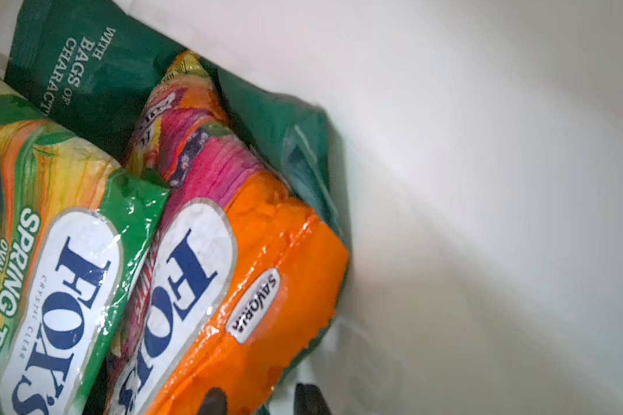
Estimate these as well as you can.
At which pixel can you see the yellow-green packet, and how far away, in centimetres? [14, 232], 16 centimeters
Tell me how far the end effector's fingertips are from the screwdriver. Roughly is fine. The camera can't see the screwdriver from here.
